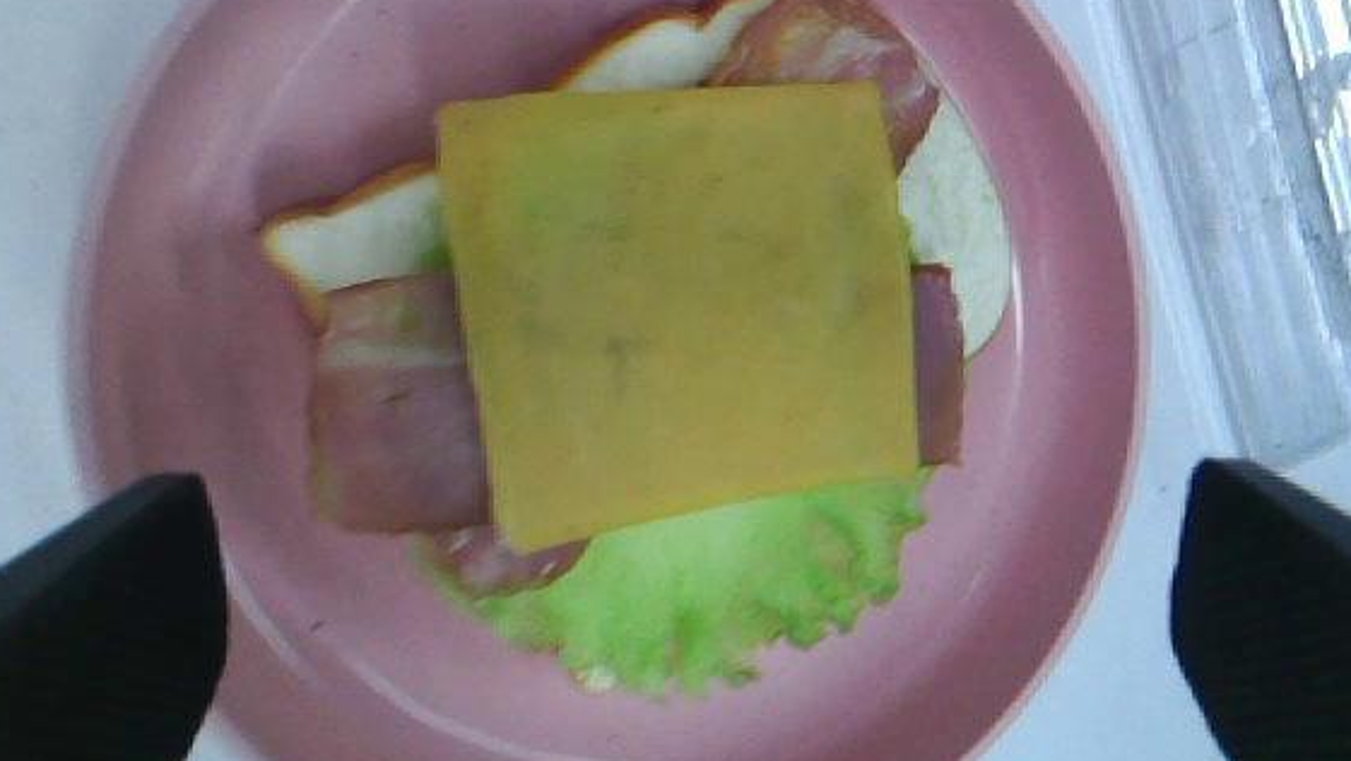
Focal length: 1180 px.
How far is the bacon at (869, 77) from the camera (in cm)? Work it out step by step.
Physical size ~ 4.2 cm
Endpoints: (749, 23), (936, 107)
Size in pixels = sqrt((936 - 749)**2 + (107 - 23)**2) = 205 px
Depth = focal length * physical size / size in pixels = 1180 * 4.2 / 205 = 24.2 cm
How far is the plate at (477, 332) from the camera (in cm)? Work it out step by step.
Physical size ~ 20.4 cm
Endpoints: (75, 332), (1140, 332)
Size in pixels = 1140 - 75 = 1065 px
Depth = focal length * physical size / size in pixels = 1180 * 20.4 / 1065 = 22.6 cm
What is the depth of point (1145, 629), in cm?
29.5
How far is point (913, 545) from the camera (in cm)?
26.0
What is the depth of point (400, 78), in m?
0.225
